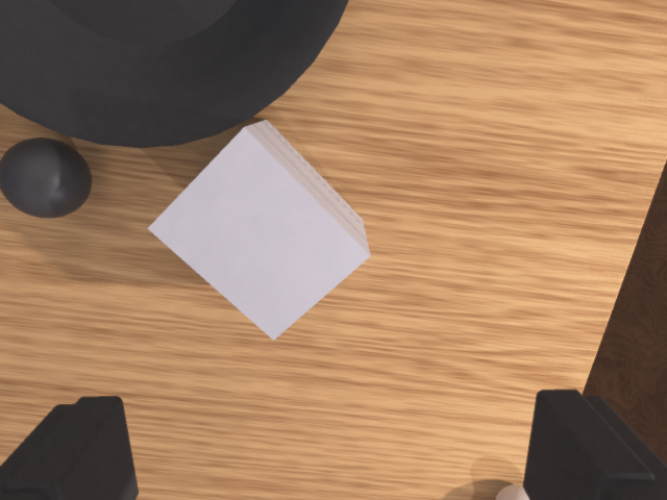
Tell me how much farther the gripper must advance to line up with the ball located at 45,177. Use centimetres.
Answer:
9 cm
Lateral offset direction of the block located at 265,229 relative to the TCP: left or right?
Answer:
left
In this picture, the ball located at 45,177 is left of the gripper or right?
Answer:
left
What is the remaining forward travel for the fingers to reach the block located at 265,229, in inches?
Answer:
3 in
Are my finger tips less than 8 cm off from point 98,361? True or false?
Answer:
false
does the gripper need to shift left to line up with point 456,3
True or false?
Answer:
false
